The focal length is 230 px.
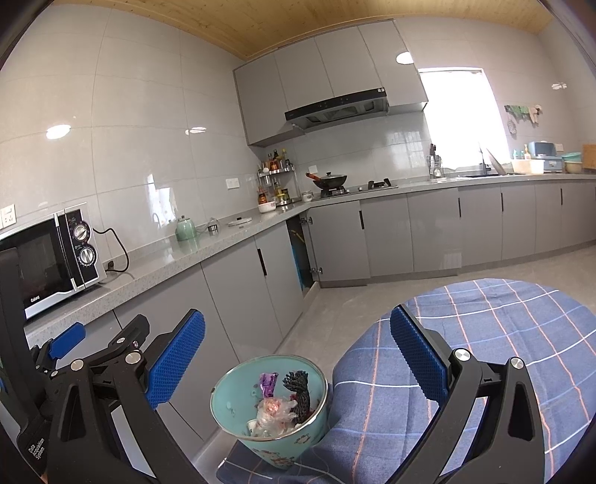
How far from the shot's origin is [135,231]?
3.443 feet

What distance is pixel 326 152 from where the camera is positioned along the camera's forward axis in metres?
2.198

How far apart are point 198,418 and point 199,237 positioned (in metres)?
0.916

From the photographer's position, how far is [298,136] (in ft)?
7.385

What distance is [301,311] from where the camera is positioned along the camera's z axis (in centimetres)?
157.9

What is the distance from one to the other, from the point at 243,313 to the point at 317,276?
1108 millimetres

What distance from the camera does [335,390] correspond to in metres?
0.305

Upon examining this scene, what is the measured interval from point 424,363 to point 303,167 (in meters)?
2.412

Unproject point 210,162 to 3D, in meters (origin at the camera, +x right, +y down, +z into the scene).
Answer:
(-0.666, -0.649, 1.642)

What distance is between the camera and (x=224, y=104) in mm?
1799

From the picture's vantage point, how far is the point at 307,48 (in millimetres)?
1609

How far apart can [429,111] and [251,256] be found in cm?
214.0

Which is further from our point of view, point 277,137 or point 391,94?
point 277,137

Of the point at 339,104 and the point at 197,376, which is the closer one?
the point at 197,376

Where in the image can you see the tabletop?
[484,335]

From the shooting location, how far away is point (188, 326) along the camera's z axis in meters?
0.100

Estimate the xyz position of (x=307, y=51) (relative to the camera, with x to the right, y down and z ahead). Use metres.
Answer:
(0.115, -1.851, 1.620)
